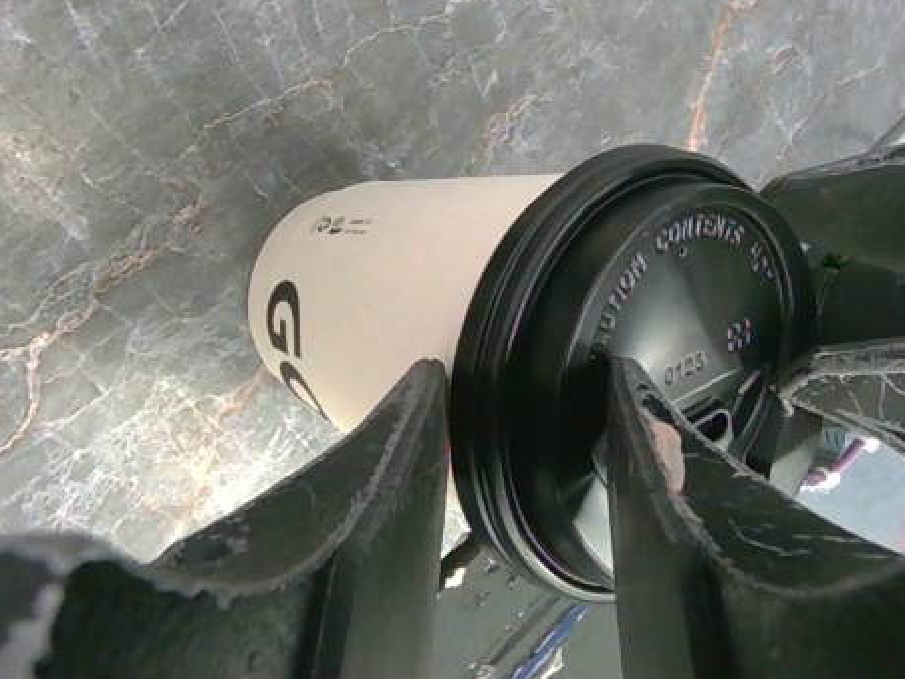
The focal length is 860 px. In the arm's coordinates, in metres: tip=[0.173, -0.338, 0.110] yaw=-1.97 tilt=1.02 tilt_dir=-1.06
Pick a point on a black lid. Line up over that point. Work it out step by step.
Black lid: pixel (647, 271)
Going straight down, the gripper lands at: (312, 326)
Error right in the picture ~ 0.016 m
Error up in the picture ~ 0.020 m
Picture right, in the arm's axes = (cos(yaw), sin(yaw)) = (cos(-1.97), sin(-1.97)) = (-0.389, -0.921)
Picture up, in the arm's axes = (-sin(yaw), cos(yaw)) = (0.921, -0.389)
Move = error right * picture right + error up * picture up = 0.016 * (-0.389, -0.921) + 0.020 * (0.921, -0.389) = (0.012, -0.023) m
Goal = tip + move = (0.173, -0.338) + (0.012, -0.023) = (0.185, -0.361) m
Distance to move = sqrt(0.012**2 + (-0.023)**2) = 0.026 m
Lined up before moving (within 0.02 m)? 0.026 >= 0.02, so no
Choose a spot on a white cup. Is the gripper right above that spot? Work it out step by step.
White cup: pixel (372, 257)
Going straight down, the gripper lands at: (312, 326)
Error right in the picture ~ 0.000 m
Error up in the picture ~ 0.018 m
Picture right, in the arm's axes = (cos(yaw), sin(yaw)) = (cos(-1.97), sin(-1.97)) = (-0.389, -0.921)
Picture up, in the arm's axes = (-sin(yaw), cos(yaw)) = (0.921, -0.389)
Move = error right * picture right + error up * picture up = 0.000 * (-0.389, -0.921) + 0.018 * (0.921, -0.389) = (0.017, -0.007) m
Goal = tip + move = (0.173, -0.338) + (0.017, -0.007) = (0.190, -0.345) m
Distance to move = sqrt(0.017**2 + (-0.007)**2) = 0.018 m
Lined up (within 0.02 m)? 0.018 < 0.02, so yes
